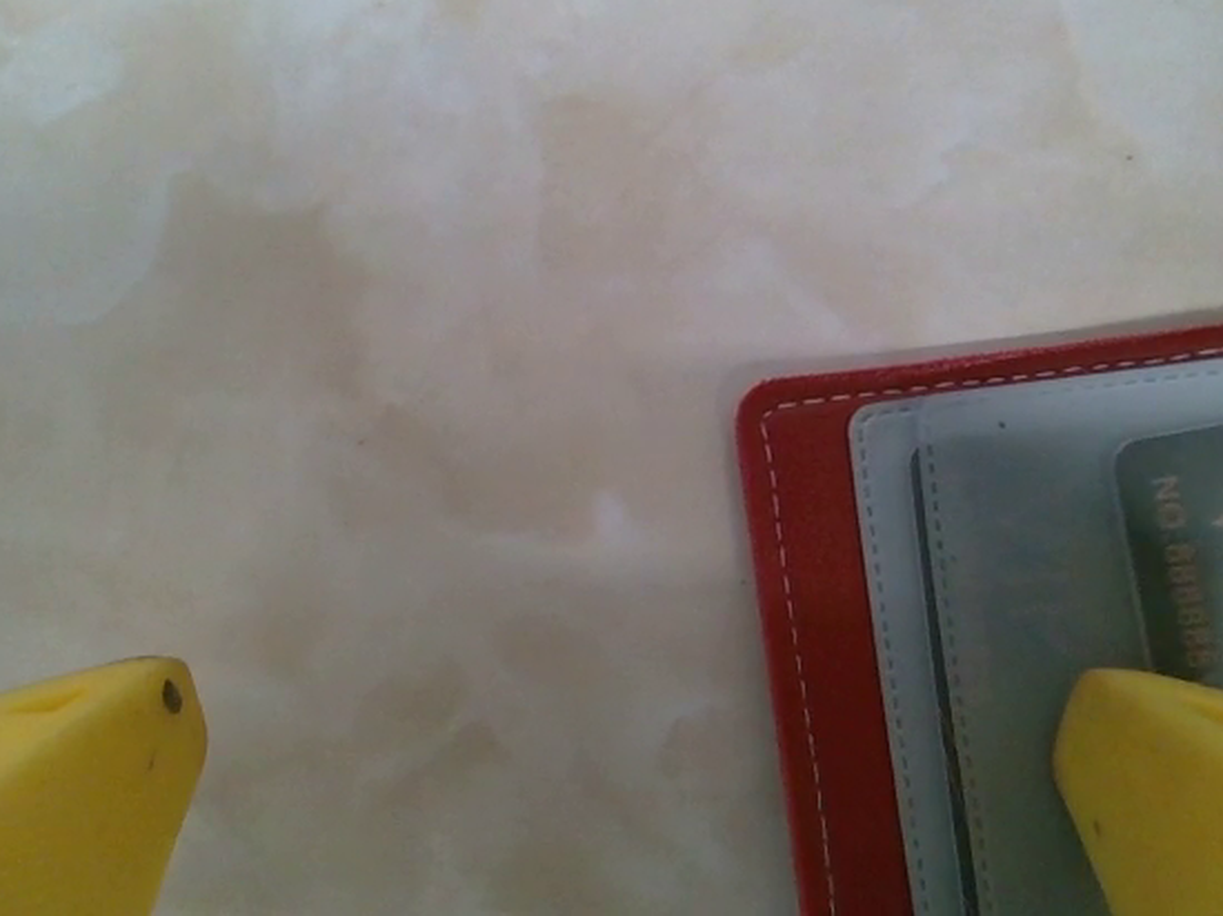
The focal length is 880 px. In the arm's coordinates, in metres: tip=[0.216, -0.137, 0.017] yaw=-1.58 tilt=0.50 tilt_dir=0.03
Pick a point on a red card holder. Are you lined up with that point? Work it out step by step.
Red card holder: at (797, 465)
Where the gripper would land: (634, 684)
Gap right in the image ≈ 0.019 m
Gap up in the image ≈ 0.026 m
Image right, in the arm's axes = (cos(yaw), sin(yaw)) = (cos(-1.58), sin(-1.58)) = (-0.009, -1.000)
Image up, in the arm's axes = (-sin(yaw), cos(yaw)) = (1.000, -0.009)
Move = gap right · image right + gap up · image up = 0.019 · (-0.009, -1.000) + 0.026 · (1.000, -0.009) = (0.026, -0.019) m
Goal = tip + move = (0.216, -0.137) + (0.026, -0.019) = (0.242, -0.156) m
Distance to move = √(0.026² + (-0.019)²) = 0.032 m
Lined up (within 0.02 m)? 0.032 ≥ 0.02, so no
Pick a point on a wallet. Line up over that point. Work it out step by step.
Wallet: at (988, 525)
Where the gripper would land: (634, 684)
Gap right in the image ≈ 0.039 m
Gap up in the image ≈ 0.019 m
Image right, in the arm's axes = (cos(yaw), sin(yaw)) = (cos(-1.58), sin(-1.58)) = (-0.009, -1.000)
Image up, in the arm's axes = (-sin(yaw), cos(yaw)) = (1.000, -0.009)
Move = gap right · image right + gap up · image up = 0.039 · (-0.009, -1.000) + 0.019 · (1.000, -0.009) = (0.019, -0.039) m
Goal = tip + move = (0.216, -0.137) + (0.019, -0.039) = (0.235, -0.176) m
Distance to move = √(0.019² + (-0.039)²) = 0.043 m
Lined up to begin with (within 0.02 m)? 0.043 ≥ 0.02, so no
